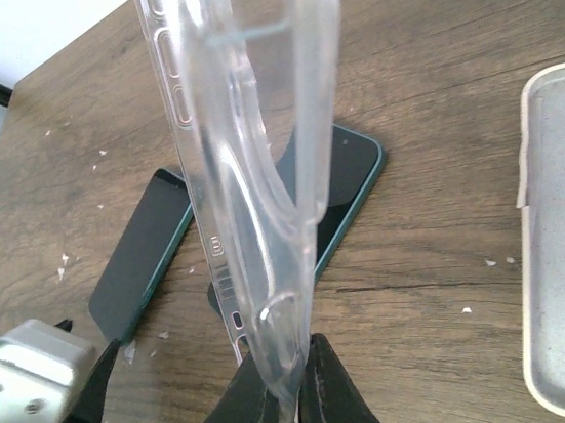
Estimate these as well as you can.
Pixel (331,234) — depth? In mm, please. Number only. 233
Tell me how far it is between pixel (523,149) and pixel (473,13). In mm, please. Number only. 94
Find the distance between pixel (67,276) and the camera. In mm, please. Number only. 421
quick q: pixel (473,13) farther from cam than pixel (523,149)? Yes
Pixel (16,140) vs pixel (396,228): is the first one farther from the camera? Yes
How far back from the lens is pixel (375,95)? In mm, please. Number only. 253
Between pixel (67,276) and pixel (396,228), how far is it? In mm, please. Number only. 358
